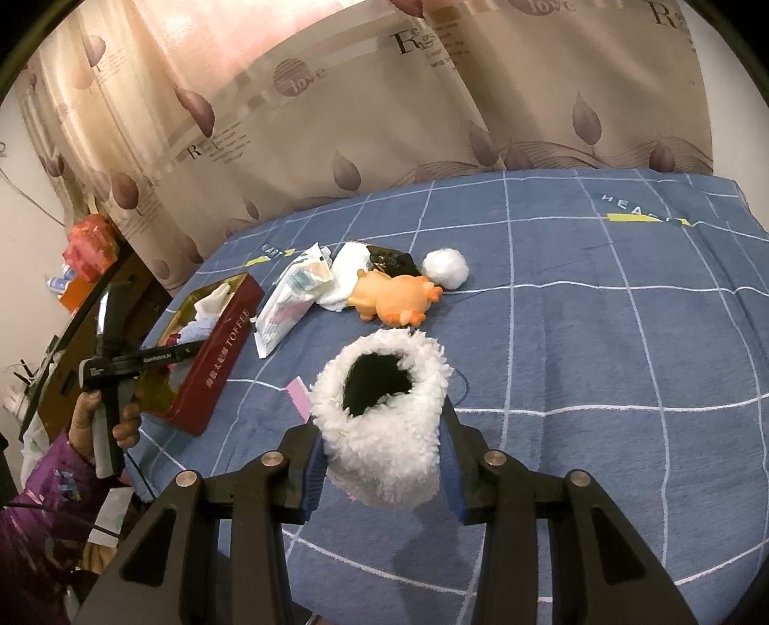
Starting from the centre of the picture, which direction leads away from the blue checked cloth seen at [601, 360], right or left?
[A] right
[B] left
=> [B]
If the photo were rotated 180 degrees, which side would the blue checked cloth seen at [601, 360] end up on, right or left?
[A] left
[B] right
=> [A]
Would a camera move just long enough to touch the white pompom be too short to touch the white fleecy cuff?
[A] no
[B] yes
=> [A]
